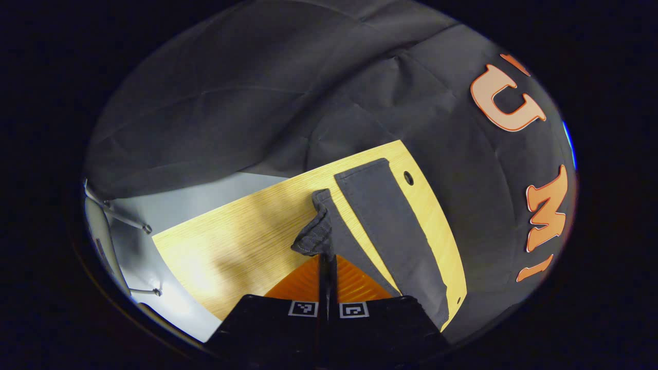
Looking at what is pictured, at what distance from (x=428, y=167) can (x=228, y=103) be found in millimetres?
844

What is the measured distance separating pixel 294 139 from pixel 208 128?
1.582 ft

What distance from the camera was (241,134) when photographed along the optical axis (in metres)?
0.594

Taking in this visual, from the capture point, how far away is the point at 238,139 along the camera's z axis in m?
0.621

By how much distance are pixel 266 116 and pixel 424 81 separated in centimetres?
68.3

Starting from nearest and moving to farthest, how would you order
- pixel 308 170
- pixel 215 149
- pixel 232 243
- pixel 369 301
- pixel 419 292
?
pixel 369 301
pixel 232 243
pixel 419 292
pixel 215 149
pixel 308 170

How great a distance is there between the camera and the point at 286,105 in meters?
0.542

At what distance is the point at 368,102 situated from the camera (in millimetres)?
651

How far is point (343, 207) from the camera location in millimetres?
324

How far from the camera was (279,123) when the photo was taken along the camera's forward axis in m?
0.641

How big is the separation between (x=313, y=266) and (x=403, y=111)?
77.1 cm

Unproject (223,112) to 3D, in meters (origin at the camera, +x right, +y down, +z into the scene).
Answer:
(-0.352, -0.295, 0.419)

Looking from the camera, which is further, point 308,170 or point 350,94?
point 308,170

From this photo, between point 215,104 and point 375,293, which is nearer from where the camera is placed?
point 375,293

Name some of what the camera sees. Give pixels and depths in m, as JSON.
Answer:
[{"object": "light wooden table", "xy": [231, 246], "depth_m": 0.193}]

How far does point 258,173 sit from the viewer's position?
1.095 meters

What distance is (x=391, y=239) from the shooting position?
0.360m

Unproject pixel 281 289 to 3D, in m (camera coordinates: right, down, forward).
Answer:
(-0.029, 0.071, 0.081)
